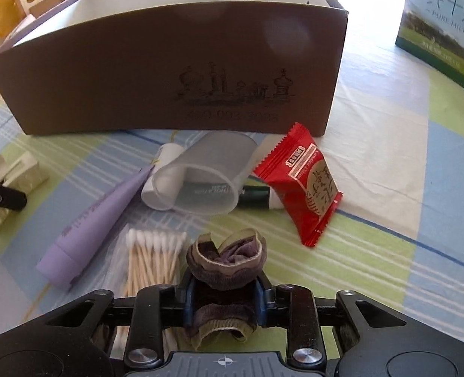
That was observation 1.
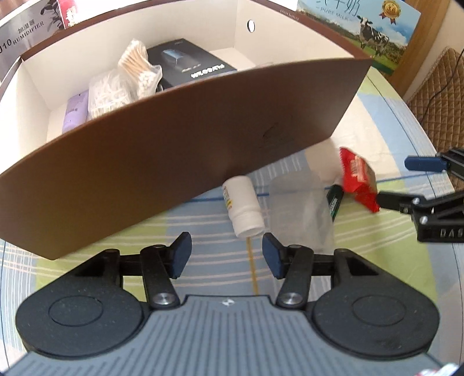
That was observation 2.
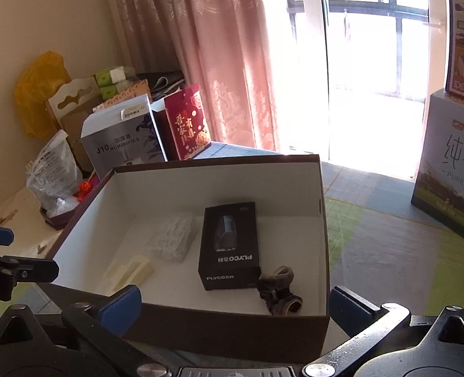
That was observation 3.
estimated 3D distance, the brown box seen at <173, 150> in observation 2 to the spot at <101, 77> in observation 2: 231 mm
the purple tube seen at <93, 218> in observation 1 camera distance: 169 mm
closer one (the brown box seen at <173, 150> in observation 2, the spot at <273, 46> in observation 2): the brown box seen at <173, 150> in observation 2
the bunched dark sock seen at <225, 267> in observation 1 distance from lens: 106 mm
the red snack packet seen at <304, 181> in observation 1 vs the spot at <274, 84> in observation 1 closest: the red snack packet seen at <304, 181> in observation 1
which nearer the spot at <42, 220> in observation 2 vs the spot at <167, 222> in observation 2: the spot at <42, 220> in observation 2
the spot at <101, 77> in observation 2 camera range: 237 mm
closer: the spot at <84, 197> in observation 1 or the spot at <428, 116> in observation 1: the spot at <84, 197> in observation 1
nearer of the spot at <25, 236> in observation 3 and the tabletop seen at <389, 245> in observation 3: the tabletop seen at <389, 245> in observation 3
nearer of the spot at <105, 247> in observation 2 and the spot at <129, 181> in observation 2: the spot at <129, 181> in observation 2
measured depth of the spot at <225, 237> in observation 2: 182 mm
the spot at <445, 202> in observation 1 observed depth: 193 mm
